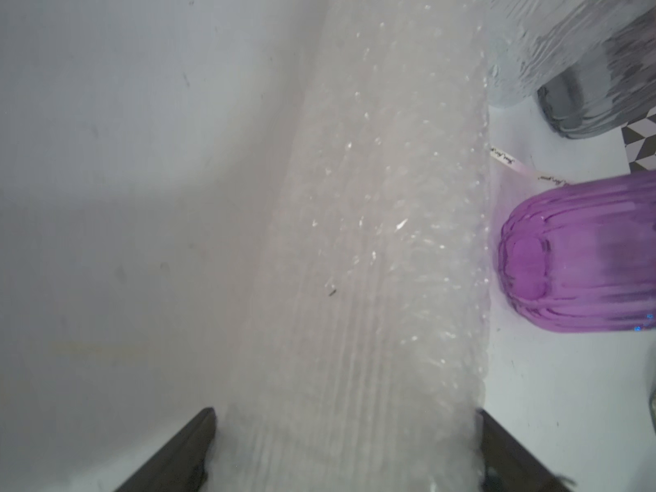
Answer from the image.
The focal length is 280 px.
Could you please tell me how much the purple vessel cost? I'm afraid the photo can't tell me its price.
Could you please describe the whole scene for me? A whitish, translucent, textured item stretches up the middle of the view, with dark gripper fingers on either side of it at the bottom. To the right, a purple ribbed glass-like vessel and some clear ones lie on a white surface. A thin strip with dark writing and a bit of a black, grey and white geometric pattern can also be seen on the right.
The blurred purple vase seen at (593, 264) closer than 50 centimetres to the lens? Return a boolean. True
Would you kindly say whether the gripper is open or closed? Open, with its fingers apart.
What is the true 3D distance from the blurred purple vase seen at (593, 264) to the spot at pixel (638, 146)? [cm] 35.9 centimetres
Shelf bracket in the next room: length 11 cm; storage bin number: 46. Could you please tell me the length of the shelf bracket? 11 cm.
